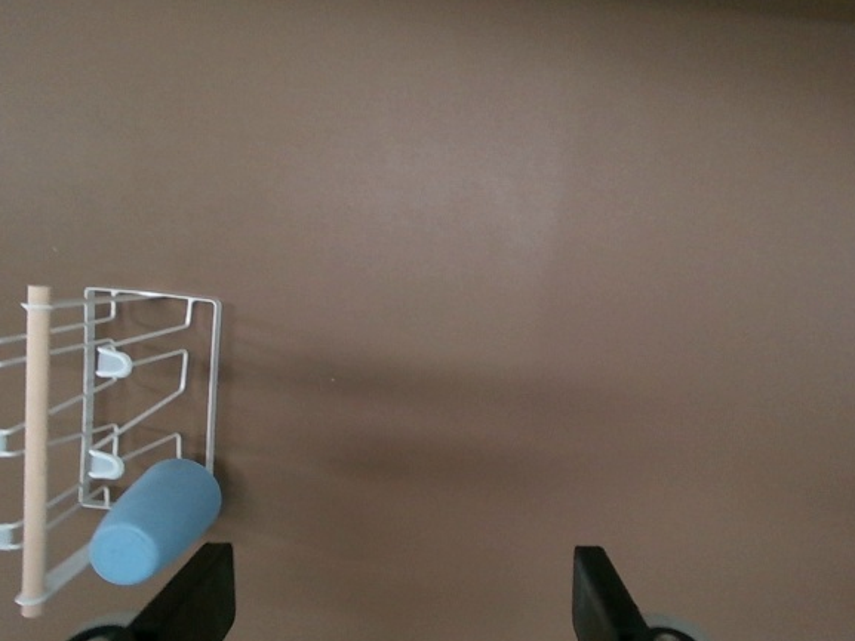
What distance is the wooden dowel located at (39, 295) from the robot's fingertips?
37.1 cm
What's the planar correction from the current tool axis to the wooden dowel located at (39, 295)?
27.3 cm left, 7.1 cm up
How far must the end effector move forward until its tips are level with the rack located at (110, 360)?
25.9 cm
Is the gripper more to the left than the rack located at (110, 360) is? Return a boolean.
False
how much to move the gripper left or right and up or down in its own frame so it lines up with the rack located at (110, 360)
23.6 cm left, 2.3 cm up
